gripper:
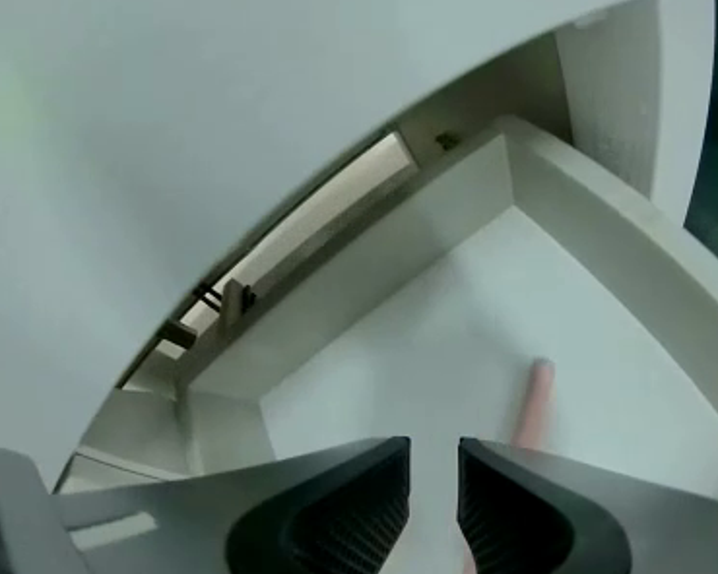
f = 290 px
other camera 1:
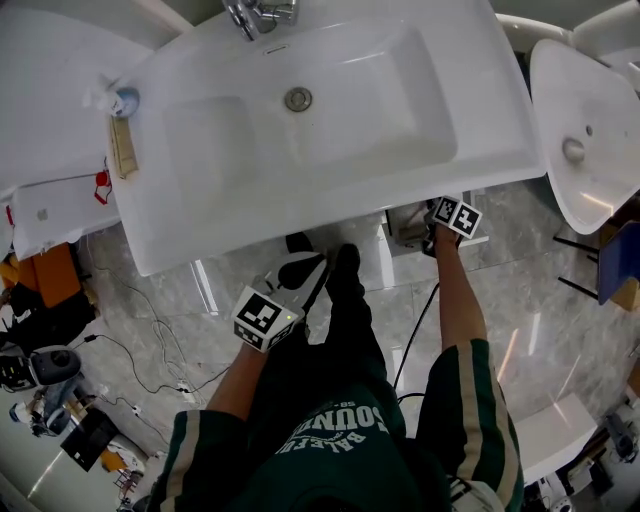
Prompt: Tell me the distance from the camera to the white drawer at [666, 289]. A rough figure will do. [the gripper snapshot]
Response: 7 centimetres

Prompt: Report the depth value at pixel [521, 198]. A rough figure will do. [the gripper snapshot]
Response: 15 centimetres

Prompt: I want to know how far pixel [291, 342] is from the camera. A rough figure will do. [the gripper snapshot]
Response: 18 centimetres

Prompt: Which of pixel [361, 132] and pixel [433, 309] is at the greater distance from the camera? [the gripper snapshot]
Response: pixel [433, 309]

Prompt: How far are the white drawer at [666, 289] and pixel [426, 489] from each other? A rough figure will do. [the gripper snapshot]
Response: 15 centimetres

